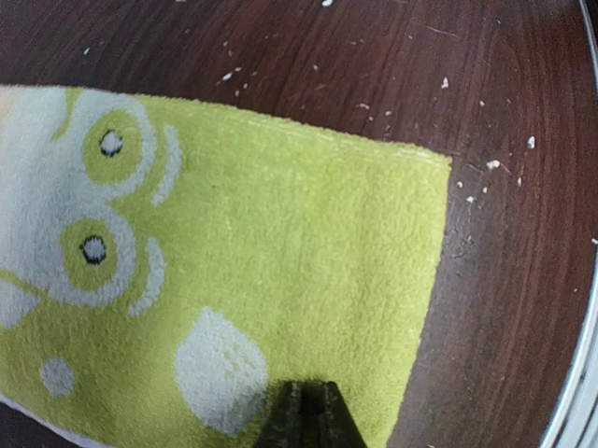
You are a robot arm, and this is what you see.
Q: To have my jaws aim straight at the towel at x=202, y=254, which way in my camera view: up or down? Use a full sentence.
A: Aiming the end effector at the towel at x=202, y=254 requires, in the camera image, a move up.
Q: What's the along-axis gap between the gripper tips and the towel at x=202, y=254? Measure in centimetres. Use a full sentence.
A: The towel at x=202, y=254 lies ahead of the gripper tips, along the gripper axis, by 1.5 centimetres.
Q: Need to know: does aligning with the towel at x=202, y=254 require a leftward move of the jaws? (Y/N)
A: Y
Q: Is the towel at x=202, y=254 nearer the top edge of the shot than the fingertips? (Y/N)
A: Y.
